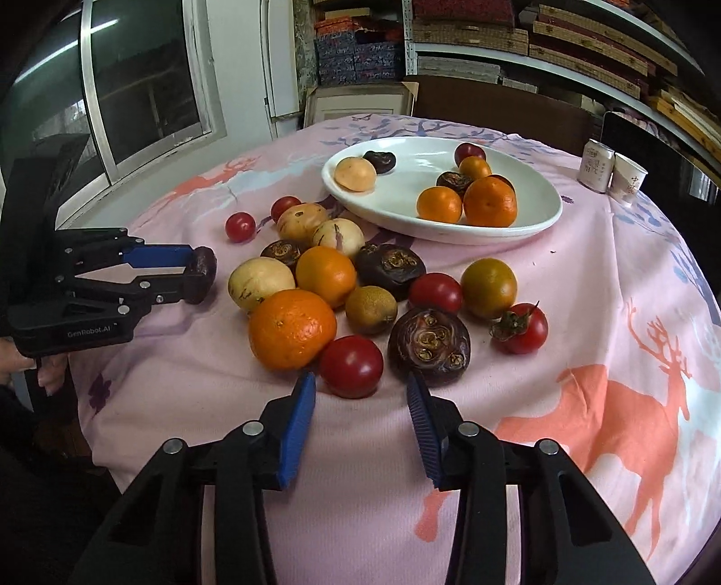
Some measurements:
the depth move for the pink deer-print cloth near [371, 524] to reach the dark purple fruit near [429, 342], relative to the camera, is farther
the red tomato near [351, 364] is the destination; in depth from the camera, the pink deer-print cloth near [371, 524] goes farther
The way the pink deer-print cloth near [371, 524] must go, vertically in the frame, to land at the dark purple fruit near [429, 342] is up.
Toward the pink deer-print cloth near [371, 524], the red tomato near [351, 364] must move in the image in this vertical direction: down.
